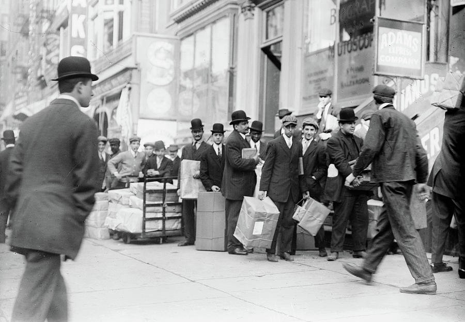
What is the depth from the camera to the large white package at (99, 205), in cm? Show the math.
Edges: (93, 205), (108, 205)
Actual size across the line of sight ≈ 27.8 cm
Size in pixels = 108 - 93 = 15 px
Focal length ≈ 620 px
Depth = focal length × actual size / size in pixels = 620 × 27.8 / 15 = 1149.1 cm
